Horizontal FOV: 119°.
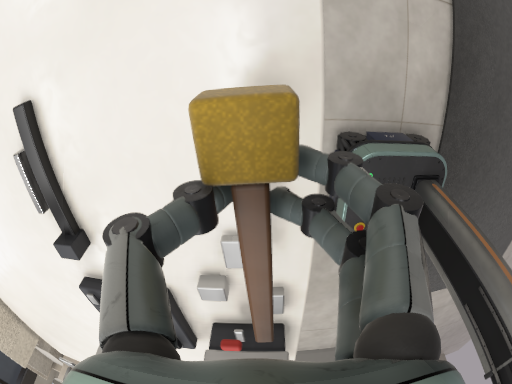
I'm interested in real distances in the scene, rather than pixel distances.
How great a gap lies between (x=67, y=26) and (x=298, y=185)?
306 mm

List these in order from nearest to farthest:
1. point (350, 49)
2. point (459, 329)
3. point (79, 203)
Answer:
point (79, 203) → point (350, 49) → point (459, 329)

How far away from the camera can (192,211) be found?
3.82 inches

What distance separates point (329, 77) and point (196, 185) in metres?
0.93

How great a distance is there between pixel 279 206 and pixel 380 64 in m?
1.00

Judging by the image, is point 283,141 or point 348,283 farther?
point 283,141

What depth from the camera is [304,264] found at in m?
0.32

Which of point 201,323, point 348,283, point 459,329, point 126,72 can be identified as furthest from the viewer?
point 459,329

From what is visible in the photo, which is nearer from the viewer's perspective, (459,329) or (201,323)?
(201,323)

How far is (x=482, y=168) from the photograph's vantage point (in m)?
0.99

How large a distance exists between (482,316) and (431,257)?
1.030ft

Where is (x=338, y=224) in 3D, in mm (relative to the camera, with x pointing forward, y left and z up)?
(98, -35, -14)

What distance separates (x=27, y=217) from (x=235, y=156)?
1.488 ft

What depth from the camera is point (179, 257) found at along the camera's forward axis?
0.32 metres

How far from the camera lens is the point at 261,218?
0.12 metres

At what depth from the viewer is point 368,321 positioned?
4.4 cm

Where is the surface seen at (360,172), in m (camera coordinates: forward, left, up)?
(0.088, -0.040, 0.007)

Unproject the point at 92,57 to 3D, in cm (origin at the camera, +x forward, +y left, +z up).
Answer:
(18.1, 16.3, 13.4)

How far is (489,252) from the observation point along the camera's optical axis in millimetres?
442

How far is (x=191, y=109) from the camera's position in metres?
0.09

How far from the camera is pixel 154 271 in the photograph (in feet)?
0.23

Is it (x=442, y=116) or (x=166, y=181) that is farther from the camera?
(x=442, y=116)

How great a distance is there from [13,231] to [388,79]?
51.07 inches
